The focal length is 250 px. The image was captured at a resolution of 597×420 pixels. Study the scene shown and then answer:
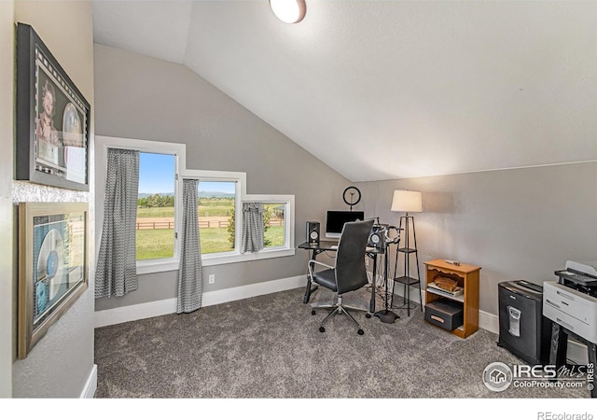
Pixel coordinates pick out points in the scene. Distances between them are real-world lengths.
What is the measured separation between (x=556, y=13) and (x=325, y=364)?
263 cm

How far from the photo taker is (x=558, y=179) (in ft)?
7.09

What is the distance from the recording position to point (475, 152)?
2432mm

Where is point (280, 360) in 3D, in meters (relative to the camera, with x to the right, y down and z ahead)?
(-0.15, 1.25, 2.07)

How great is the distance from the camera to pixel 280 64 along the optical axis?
236 cm

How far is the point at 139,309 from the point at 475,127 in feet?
12.5

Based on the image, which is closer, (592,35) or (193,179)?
(592,35)

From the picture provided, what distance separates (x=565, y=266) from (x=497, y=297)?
68cm

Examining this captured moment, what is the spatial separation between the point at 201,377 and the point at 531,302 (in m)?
2.67

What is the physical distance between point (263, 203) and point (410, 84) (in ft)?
7.47

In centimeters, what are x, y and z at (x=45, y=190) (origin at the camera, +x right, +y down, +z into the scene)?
(-109, -8, 107)

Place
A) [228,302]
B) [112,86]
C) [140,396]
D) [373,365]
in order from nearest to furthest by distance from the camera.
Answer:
1. [140,396]
2. [373,365]
3. [112,86]
4. [228,302]

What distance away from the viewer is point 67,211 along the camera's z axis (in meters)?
1.24

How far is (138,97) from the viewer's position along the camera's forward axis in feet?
8.92

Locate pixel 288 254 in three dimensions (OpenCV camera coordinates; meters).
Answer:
(-0.15, 0.67, 3.74)

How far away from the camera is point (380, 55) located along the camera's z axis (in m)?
1.88

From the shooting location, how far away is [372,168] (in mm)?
3523

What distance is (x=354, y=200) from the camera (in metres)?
4.23

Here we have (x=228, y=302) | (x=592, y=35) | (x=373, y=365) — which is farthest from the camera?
(x=228, y=302)

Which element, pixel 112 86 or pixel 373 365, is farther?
pixel 112 86

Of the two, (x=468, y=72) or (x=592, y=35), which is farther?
(x=468, y=72)

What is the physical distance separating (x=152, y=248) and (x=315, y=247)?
6.47 feet

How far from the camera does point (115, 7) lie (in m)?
2.12
